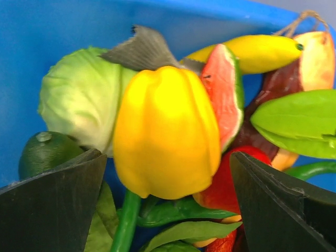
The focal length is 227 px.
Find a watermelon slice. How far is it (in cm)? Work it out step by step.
Position in the image: (222, 89)
Edges: (214, 47), (234, 136)
Size in the image = sqrt((234 - 214)^2 + (136 - 47)^2) = 91 px
Actual size: about 7.6 cm
Depth = focal length * actual size / size in the image = 227 * 7.6 / 91 = 19.0 cm
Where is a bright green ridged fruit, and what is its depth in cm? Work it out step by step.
Position in the image: (317, 117)
Edges: (318, 90), (318, 158)
Size in the image = 158 - 90 = 68 px
Actual size: about 5.4 cm
Depth = focal length * actual size / size in the image = 227 * 5.4 / 68 = 18.0 cm
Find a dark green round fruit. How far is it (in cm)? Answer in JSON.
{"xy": [44, 152], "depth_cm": 14.2}
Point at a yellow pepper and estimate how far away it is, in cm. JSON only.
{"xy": [165, 131], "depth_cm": 13.9}
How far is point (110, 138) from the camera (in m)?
0.173
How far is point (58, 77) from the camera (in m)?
0.169
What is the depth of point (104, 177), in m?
0.236
